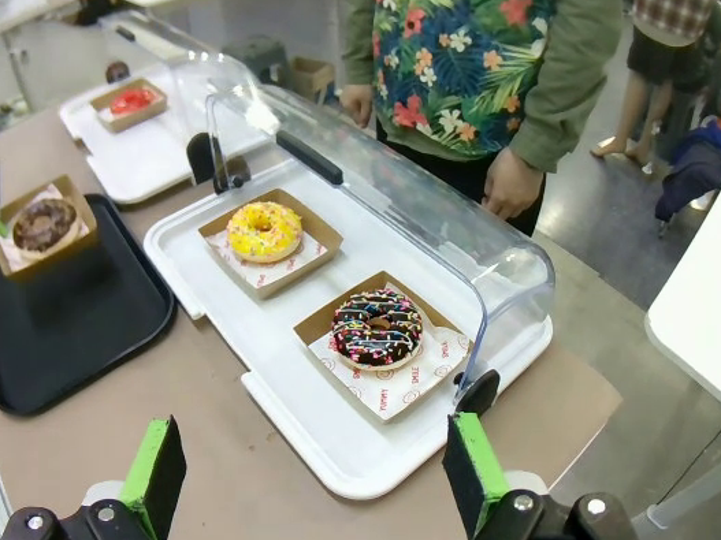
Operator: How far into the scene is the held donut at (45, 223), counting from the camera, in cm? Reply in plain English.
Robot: Roughly 52.7 centimeters from the viewpoint.
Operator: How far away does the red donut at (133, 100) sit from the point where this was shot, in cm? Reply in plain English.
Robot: It's 87.2 centimeters away.
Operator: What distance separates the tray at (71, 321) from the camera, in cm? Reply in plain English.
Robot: Maybe 54.8 centimeters.
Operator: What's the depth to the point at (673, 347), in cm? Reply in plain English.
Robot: Around 52.1 centimeters.
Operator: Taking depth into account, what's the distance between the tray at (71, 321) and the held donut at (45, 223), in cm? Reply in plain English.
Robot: Approximately 12.8 centimeters.
